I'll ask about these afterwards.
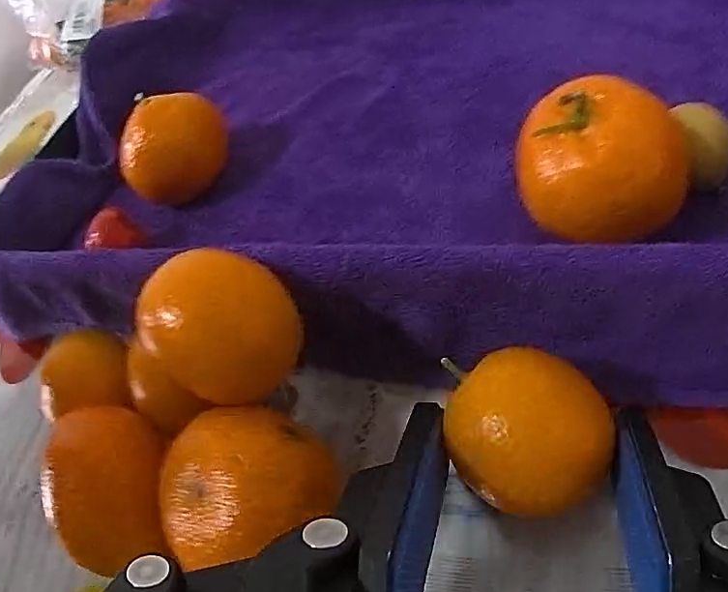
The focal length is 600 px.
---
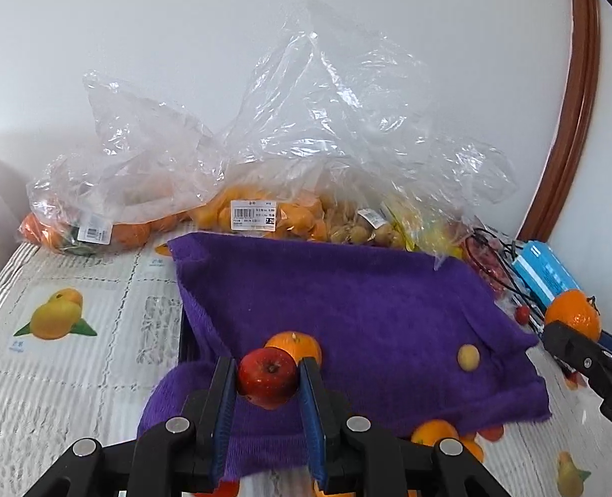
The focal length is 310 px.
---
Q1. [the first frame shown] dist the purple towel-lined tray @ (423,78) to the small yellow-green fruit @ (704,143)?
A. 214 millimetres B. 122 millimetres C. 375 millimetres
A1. B

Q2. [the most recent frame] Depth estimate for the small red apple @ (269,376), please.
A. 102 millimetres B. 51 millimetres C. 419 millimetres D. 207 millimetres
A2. A

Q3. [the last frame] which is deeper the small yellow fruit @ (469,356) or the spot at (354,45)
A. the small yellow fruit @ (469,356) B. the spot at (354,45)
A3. B

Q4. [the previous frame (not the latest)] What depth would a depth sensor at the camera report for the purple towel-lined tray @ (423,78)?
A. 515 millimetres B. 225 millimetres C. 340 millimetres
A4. B

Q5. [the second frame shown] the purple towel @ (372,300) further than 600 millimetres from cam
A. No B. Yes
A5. A

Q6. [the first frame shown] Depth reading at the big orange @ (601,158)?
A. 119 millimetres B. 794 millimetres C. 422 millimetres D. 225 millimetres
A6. A

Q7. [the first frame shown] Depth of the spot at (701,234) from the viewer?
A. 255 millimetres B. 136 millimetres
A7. B

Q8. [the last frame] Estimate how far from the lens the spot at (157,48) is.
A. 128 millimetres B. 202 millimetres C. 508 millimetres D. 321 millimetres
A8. D

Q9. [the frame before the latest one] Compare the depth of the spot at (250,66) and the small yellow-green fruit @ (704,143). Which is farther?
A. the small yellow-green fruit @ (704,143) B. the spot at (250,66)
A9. B

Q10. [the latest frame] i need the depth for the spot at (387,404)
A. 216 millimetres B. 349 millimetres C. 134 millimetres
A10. A

